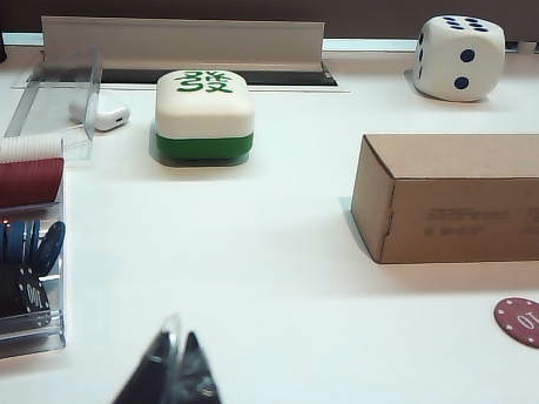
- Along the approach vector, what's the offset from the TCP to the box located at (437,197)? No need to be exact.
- 0.22m
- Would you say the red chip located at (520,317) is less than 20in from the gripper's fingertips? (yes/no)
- yes
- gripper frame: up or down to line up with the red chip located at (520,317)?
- down
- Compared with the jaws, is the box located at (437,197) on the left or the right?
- right
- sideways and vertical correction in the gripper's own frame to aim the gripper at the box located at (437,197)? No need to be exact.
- right 0.14m and down 0.12m
